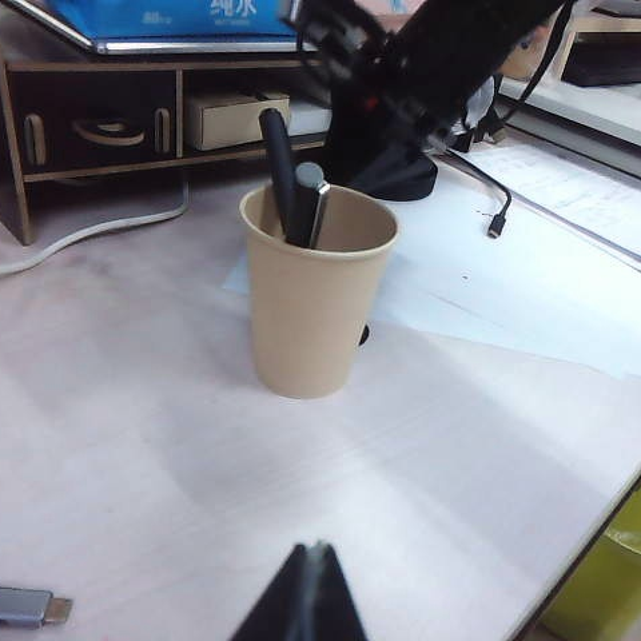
Operator: sideways move needed to align with the cup at (311,302)?
Robot: left: 2.2 centimetres
Operator: Give me the depth of the cup at (311,302).
Robot: 27.4 centimetres
